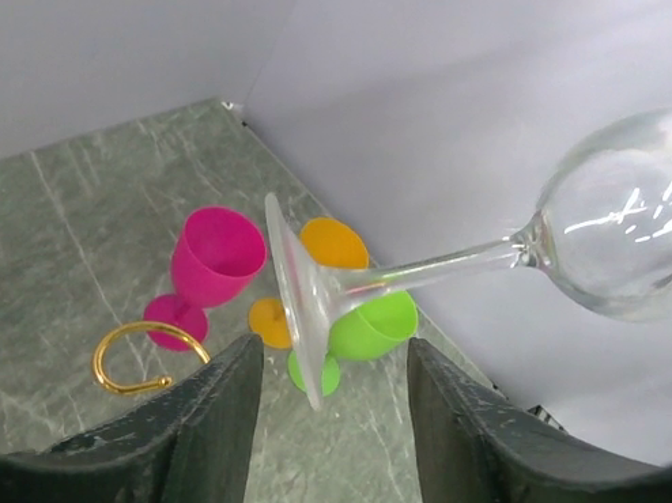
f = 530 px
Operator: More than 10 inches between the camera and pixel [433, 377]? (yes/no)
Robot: no
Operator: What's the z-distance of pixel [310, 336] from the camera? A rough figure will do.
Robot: ~5 inches
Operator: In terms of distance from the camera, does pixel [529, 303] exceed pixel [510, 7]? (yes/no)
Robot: yes
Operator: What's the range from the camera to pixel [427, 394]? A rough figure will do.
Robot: ~5 inches
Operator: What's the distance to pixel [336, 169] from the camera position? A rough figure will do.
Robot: ~35 inches
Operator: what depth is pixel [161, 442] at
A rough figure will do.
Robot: ~3 inches
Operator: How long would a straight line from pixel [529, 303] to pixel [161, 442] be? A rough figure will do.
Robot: ~31 inches
